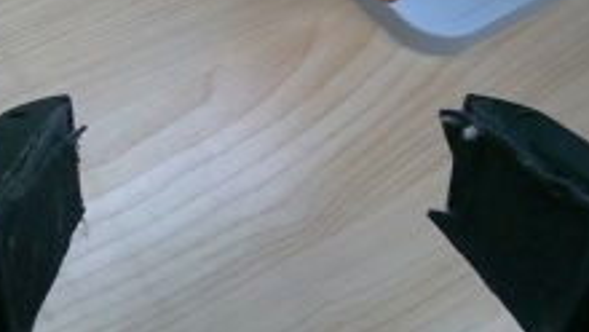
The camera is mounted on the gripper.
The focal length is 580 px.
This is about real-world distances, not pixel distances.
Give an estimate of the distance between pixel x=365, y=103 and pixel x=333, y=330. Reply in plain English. Straight line: 9.4cm.
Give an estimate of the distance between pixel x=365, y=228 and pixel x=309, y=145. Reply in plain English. Straight line: 3.8cm.
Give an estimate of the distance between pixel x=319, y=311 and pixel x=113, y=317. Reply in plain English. Straight line: 6.6cm.
